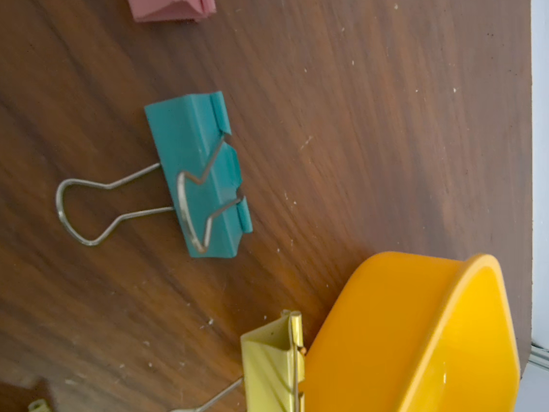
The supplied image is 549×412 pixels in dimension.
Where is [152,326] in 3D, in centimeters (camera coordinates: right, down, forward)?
(-4.6, 4.4, 12.5)

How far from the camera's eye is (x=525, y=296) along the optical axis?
1.751ft

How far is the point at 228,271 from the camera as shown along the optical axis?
144 millimetres

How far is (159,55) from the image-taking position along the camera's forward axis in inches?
4.60

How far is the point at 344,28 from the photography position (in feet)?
0.565

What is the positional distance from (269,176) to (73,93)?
77 mm

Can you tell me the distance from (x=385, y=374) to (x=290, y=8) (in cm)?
15.6

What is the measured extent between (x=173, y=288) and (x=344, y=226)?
0.105 meters

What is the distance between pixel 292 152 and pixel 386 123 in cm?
8.1

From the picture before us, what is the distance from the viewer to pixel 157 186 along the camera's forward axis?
0.397ft

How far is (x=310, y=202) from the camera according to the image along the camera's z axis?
0.562 ft

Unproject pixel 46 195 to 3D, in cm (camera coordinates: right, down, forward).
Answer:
(-6.7, -0.2, 10.1)

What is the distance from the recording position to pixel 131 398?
12.3 cm

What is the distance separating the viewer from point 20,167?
97mm

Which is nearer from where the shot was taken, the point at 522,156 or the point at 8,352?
the point at 8,352

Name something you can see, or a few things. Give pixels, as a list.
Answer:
- yellow clip [272,387]

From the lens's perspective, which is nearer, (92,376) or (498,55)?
(92,376)

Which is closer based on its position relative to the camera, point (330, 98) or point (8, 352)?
point (8, 352)
